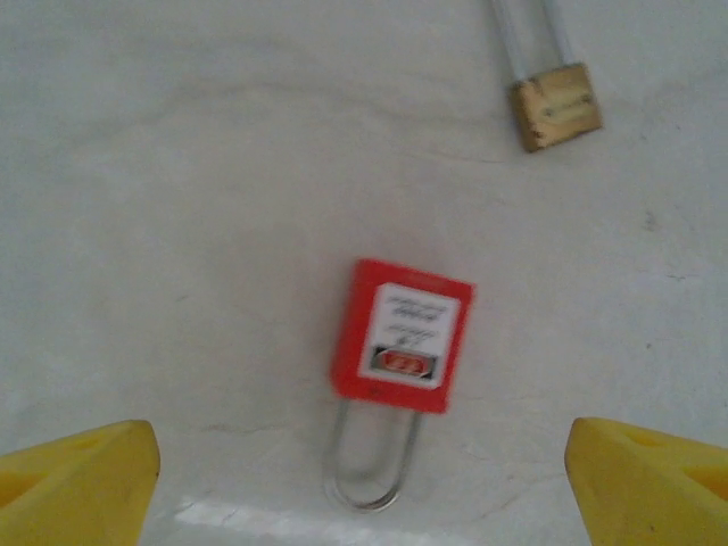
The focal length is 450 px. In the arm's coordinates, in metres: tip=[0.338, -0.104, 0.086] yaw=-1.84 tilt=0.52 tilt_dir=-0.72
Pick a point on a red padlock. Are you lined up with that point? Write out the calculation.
Red padlock: pixel (395, 358)
Spot straight below the gripper: (313, 375)
Gap right in the image ≈ 0.024 m
Gap up in the image ≈ 0.009 m
Image right, in the arm's axes = (cos(yaw), sin(yaw)) = (cos(-1.84), sin(-1.84)) = (-0.266, -0.964)
Image up, in the arm's axes = (-sin(yaw), cos(yaw)) = (0.964, -0.266)
Move = gap right × image right + gap up × image up = 0.024 × (-0.266, -0.964) + 0.009 × (0.964, -0.266) = (0.002, -0.026) m
Target = tip + move = (0.338, -0.104) + (0.002, -0.026) = (0.340, -0.130) m
Length of the move = √(0.002² + (-0.026)²) = 0.026 m
Lined up (within 0.02 m)? 0.026 ≥ 0.02, so no
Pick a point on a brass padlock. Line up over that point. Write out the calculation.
Brass padlock: pixel (554, 105)
Spot straight below the gripper: (313, 375)
Gap right in the image ≈ 0.084 m
Gap up in the image ≈ 0.097 m
Image right, in the arm's axes = (cos(yaw), sin(yaw)) = (cos(-1.84), sin(-1.84)) = (-0.266, -0.964)
Image up, in the arm's axes = (-sin(yaw), cos(yaw)) = (0.964, -0.266)
Move = gap right × image right + gap up × image up = 0.084 × (-0.266, -0.964) + 0.097 × (0.964, -0.266) = (0.071, -0.107) m
Target = tip + move = (0.338, -0.104) + (0.071, -0.107) = (0.409, -0.211) m
Length of the move = √(0.071² + (-0.107)²) = 0.128 m
Lined up before the move (within 0.02 m)? 0.128 ≥ 0.02, so no
